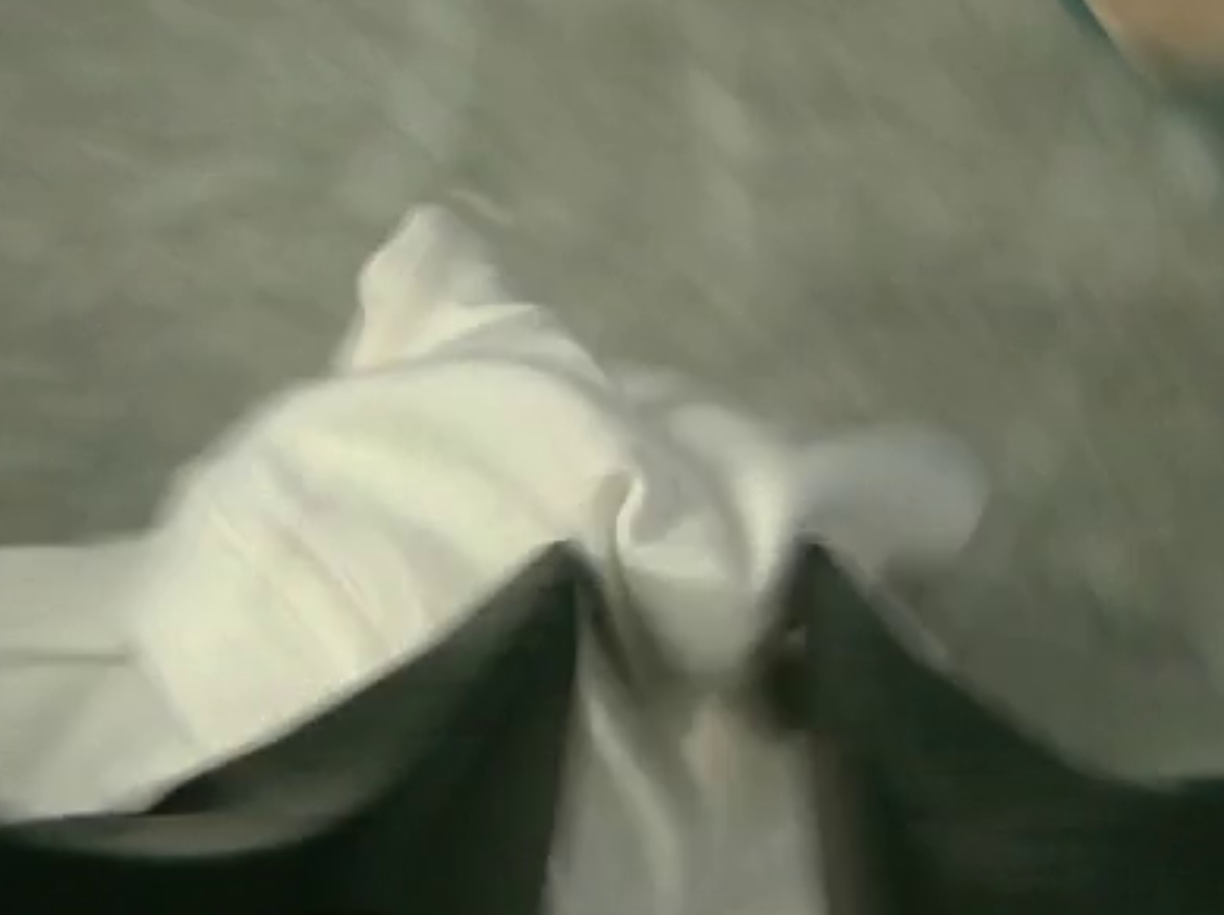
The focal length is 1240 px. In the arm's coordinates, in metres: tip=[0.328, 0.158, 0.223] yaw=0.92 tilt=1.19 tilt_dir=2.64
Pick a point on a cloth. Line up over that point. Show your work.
Cloth: at (350, 520)
Where the gripper would land: (685, 574)
Gap right in the picture ≈ -0.055 m
Gap up in the picture ≈ 0.011 m
Picture right, in the arm's axes = (cos(yaw), sin(yaw)) = (cos(0.92), sin(0.92)) = (0.606, 0.796)
Picture up, in the arm's axes = (-sin(yaw), cos(yaw)) = (-0.796, 0.606)
Move = gap right × picture right + gap up × picture up = -0.055 × (0.606, 0.796) + 0.011 × (-0.796, 0.606) = (-0.042, -0.037) m
Target = tip + move = (0.328, 0.158) + (-0.042, -0.037) = (0.286, 0.121) m
Length of the move = √((-0.042)² + (-0.037)²) = 0.056 m
Lined up before moving (within 0.02 m)? 0.056 ≥ 0.02, so no
